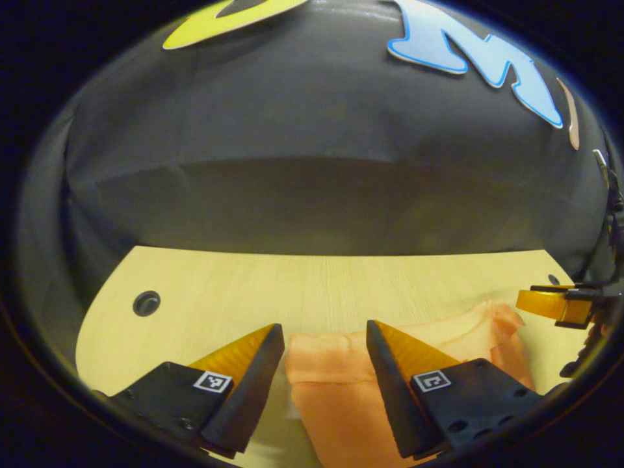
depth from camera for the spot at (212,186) Approximately 29.6 cm.
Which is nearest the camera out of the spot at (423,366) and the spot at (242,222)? The nearer one is the spot at (423,366).
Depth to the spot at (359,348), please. 18.6 cm from the camera.
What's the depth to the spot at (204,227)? I'd estimate 34.1 cm.
